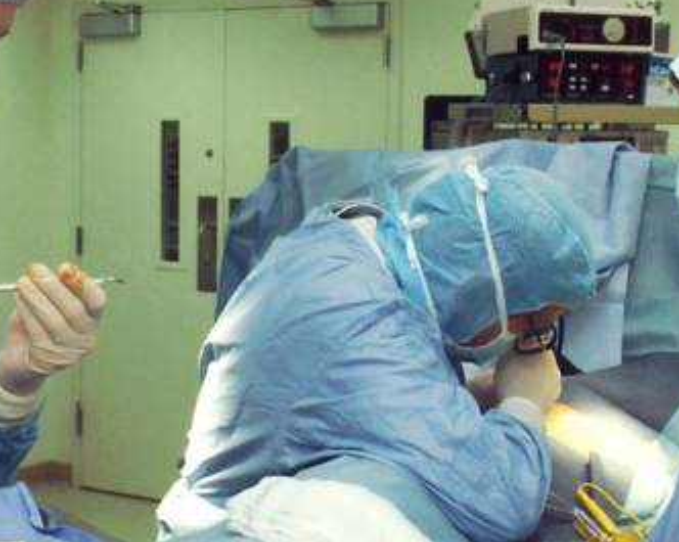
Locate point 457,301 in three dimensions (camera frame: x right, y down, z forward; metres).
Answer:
(0.21, 0.05, 2.11)

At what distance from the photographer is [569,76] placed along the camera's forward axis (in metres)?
2.47

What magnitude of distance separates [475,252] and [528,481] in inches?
16.9

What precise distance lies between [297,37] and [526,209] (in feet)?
8.94

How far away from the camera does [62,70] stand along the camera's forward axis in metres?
5.08

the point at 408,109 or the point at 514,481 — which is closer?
the point at 514,481

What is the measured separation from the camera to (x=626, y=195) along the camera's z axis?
2234 millimetres

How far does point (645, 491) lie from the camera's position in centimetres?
192

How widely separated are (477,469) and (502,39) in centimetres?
111

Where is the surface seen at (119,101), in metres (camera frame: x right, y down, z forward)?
(-0.93, -0.72, 4.94)

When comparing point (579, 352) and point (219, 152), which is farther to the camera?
point (219, 152)

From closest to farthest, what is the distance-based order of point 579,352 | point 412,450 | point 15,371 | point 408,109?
point 15,371 < point 412,450 < point 579,352 < point 408,109

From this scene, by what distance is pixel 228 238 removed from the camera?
2.79 metres

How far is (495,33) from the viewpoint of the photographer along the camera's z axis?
2570 millimetres

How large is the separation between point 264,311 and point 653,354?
75 cm

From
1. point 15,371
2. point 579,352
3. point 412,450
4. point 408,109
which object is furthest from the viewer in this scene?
point 408,109

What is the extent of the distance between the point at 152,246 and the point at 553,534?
3.17m

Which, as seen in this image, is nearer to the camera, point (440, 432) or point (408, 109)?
point (440, 432)

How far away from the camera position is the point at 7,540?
99 centimetres

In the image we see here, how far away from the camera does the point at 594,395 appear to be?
224 cm

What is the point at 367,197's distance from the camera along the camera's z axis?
2508mm

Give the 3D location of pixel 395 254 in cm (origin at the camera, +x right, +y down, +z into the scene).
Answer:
(10, -3, 214)

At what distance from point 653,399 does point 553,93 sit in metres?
0.68
